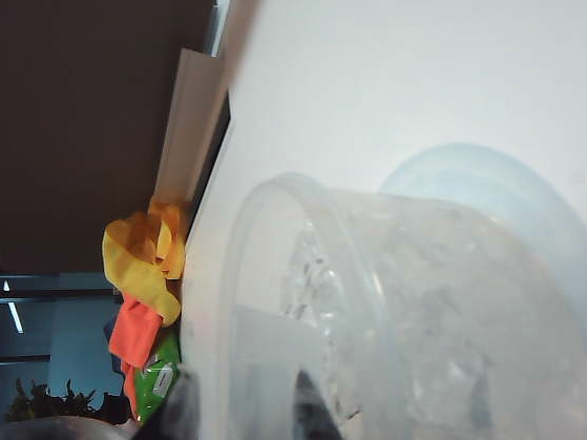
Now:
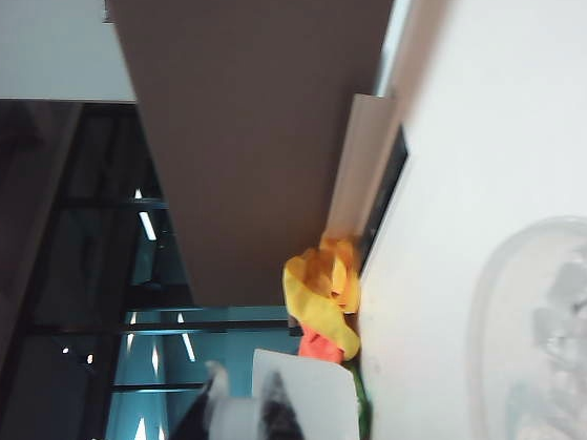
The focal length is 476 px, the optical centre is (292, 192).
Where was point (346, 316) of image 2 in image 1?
[168, 282]
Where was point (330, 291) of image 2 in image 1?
[154, 257]
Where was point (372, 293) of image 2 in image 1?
[194, 259]
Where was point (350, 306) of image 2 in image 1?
[173, 272]
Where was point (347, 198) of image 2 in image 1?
[175, 162]
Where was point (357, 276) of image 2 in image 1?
[183, 242]
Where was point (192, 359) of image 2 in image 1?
[20, 330]
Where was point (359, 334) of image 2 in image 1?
[181, 300]
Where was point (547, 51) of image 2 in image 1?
[336, 24]
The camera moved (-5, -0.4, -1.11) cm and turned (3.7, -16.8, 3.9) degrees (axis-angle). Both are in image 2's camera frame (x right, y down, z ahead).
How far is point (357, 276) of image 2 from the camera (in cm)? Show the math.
In image 1: (183, 242)
Lens distortion: small
With the camera's turn undone = (183, 242) rotated by (-3.7, 16.8, -3.9) degrees = (329, 275)
Parallax in x = 329 - 357 = -28 px
Pixels from centre = 329 - 292 = 37 px
Depth = (focal length * move right - pixels from centre * move ahead) / parallax = (476 * (-5) - 37 * (-1.11)) / (-28) = (-2380 - (-41.07)) / (-28) = -2338.93 / (-28) = 83.5 cm
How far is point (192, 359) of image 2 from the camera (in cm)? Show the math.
In image 1: (20, 330)
Lens distortion: small
With the camera's turn undone = (20, 330) rotated by (-3.7, 16.8, -3.9) degrees = (189, 359)
Parallax in x = 189 - 192 = -3 px, too small to triangulate
Depth ~ 496.2 cm
